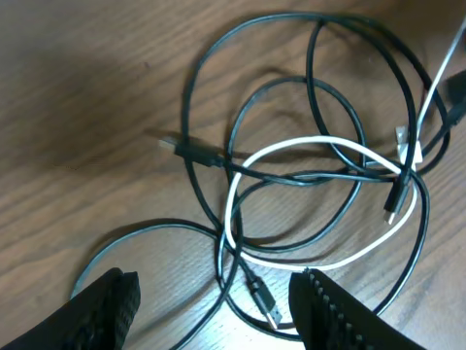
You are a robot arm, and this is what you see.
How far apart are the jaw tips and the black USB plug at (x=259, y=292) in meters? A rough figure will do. about 0.14 m
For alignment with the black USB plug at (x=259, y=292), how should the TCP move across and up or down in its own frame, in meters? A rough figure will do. 0.03 m right, 0.10 m down
